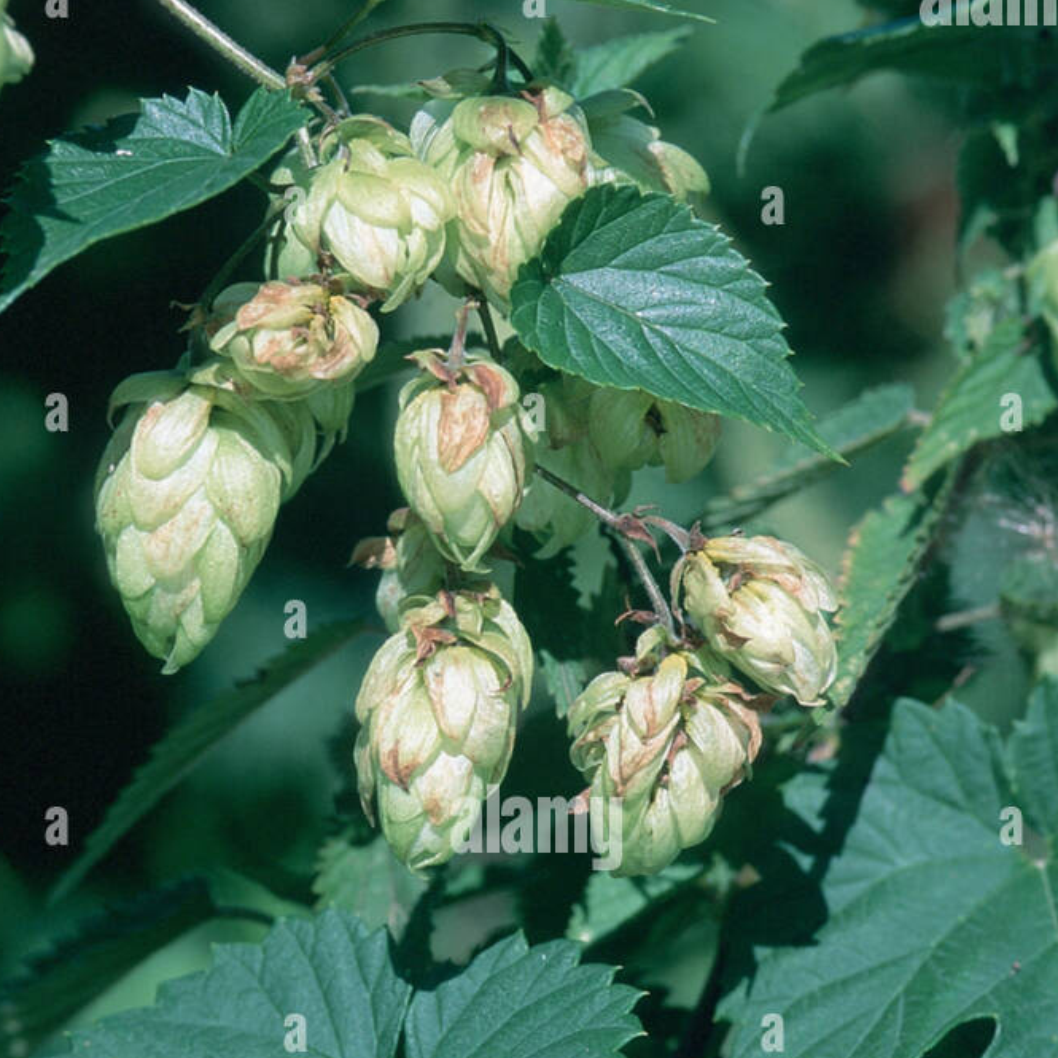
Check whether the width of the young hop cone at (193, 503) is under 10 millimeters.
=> No.
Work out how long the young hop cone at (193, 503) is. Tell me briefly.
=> Estimated 34 millimeters.
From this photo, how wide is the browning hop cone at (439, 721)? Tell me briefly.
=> I'd estimate 20 millimeters.
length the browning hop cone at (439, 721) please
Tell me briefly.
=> Looks like 34 millimeters.
